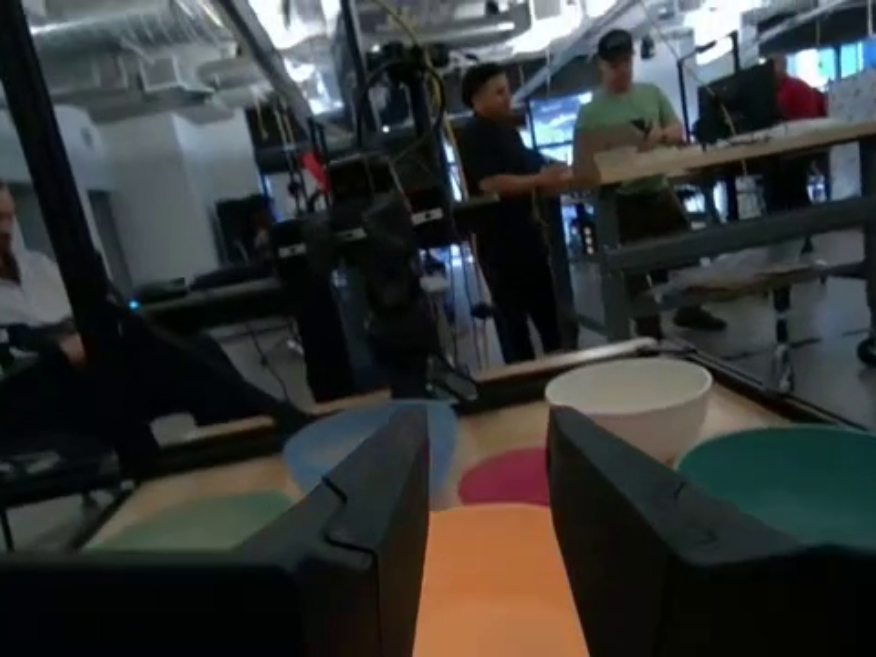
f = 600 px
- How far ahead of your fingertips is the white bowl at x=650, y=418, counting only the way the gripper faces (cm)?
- 34.0 centimeters along the approach axis.
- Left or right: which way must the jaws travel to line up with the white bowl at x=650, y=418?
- I'm going with right.
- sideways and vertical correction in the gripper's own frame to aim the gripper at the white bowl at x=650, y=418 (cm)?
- Move the gripper 17.6 centimeters right and 18.5 centimeters down.
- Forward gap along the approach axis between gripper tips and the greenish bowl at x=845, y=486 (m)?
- Roughly 0.228 meters.
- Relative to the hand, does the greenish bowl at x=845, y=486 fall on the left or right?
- That's right.
